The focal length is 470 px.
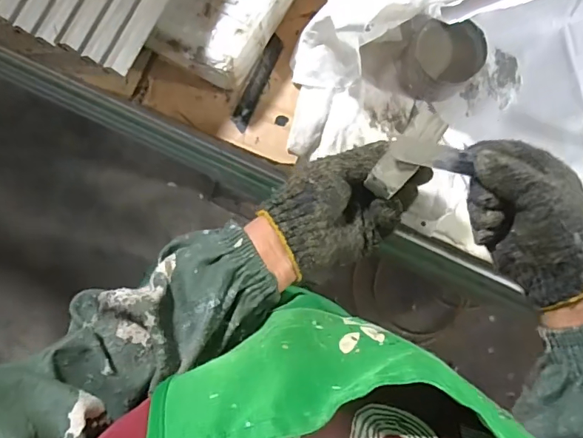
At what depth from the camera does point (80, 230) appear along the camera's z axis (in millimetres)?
1419

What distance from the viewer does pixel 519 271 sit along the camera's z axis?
13.55 inches

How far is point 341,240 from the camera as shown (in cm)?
35.8

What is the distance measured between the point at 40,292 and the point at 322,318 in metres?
1.351

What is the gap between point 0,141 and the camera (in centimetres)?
136.2

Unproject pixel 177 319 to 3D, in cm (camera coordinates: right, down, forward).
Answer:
(-7.6, 6.7, 31.5)

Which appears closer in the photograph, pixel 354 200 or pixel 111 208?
pixel 354 200

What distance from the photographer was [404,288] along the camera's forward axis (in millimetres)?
1350

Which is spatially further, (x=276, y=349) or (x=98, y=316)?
(x=98, y=316)

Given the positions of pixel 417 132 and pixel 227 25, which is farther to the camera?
pixel 227 25

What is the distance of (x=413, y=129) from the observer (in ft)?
1.141

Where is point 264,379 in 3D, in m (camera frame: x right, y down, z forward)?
(-0.012, 0.074, 0.216)

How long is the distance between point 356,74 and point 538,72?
7.37 inches

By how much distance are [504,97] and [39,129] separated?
132.8cm

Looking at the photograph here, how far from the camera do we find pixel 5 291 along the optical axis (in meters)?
1.364

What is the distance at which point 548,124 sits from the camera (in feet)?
1.502

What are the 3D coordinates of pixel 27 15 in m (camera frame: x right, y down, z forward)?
(-0.186, -0.144, 0.332)

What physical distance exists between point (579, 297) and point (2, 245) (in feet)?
4.800

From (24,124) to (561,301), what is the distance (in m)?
1.466

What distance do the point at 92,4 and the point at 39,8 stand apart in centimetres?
3.6

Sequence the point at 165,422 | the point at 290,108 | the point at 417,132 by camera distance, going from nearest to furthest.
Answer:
1. the point at 165,422
2. the point at 417,132
3. the point at 290,108

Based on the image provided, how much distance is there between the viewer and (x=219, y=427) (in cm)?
19.4

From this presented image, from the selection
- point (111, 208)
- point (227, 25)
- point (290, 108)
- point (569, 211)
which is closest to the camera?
point (569, 211)
